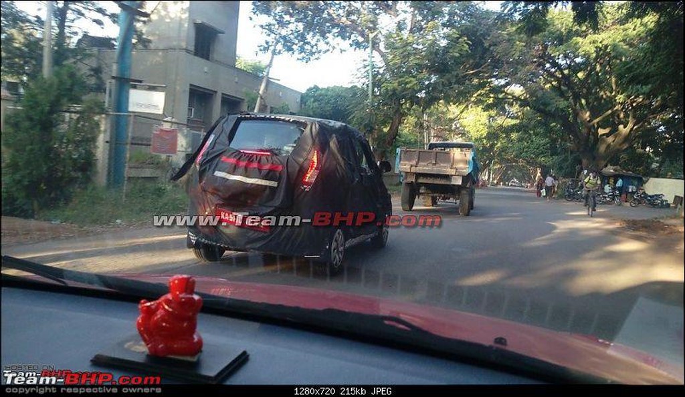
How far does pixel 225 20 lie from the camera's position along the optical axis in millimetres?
3029

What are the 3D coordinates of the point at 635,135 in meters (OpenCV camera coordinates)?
(6.45, -1.39, 12.29)

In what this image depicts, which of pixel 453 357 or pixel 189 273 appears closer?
pixel 453 357

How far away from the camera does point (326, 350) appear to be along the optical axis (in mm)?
2734

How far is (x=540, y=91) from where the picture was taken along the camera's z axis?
44.3 feet

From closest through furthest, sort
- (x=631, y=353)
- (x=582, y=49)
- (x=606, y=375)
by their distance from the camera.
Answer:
(x=606, y=375) < (x=631, y=353) < (x=582, y=49)

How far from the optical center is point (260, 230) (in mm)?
5965

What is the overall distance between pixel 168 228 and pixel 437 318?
739 cm

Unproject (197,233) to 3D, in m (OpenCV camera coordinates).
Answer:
(-1.64, 0.40, 6.30)

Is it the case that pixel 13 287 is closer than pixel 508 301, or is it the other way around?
pixel 13 287

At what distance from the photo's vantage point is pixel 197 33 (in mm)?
3707

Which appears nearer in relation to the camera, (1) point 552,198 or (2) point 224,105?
(2) point 224,105

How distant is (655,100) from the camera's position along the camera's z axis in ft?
28.8

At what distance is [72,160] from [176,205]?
3259mm

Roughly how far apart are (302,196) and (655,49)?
20.4 feet

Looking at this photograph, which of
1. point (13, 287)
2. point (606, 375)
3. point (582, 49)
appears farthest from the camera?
point (582, 49)

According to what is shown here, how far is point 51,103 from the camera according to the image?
6.65 meters

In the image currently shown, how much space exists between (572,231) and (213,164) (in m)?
8.02

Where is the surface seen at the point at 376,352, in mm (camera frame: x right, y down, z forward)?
(170, 762, 2756)

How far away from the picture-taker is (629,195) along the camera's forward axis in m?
12.6

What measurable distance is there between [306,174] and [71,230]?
4.42m

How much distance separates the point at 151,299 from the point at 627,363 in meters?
2.58

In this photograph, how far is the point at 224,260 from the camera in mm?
6934
